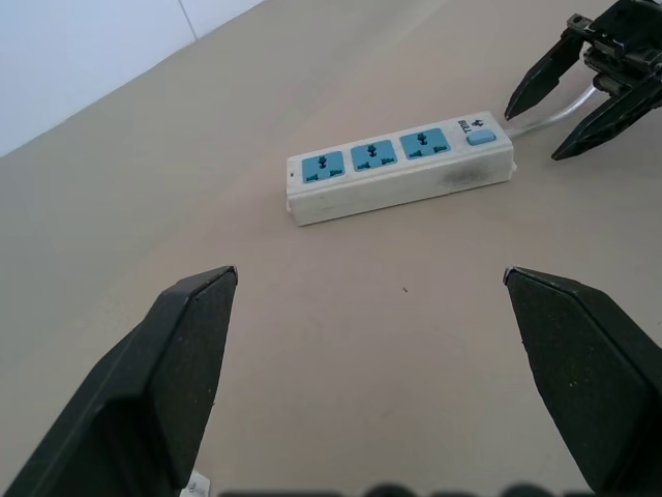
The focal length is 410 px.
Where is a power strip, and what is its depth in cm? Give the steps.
Location: (445, 157)
Edge pixels: (287, 193), (511, 143)
Span in pixels = √((511 - 287)² + (193 - 143)²) = 230 px
True span ≈ 16.8 cm
Distance = focal length × true span / span in pixels = 410 × 16.8 / 230 = 29.9 cm
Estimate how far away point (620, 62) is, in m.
0.28
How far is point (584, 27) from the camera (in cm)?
29.1
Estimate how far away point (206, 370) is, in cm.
8.0
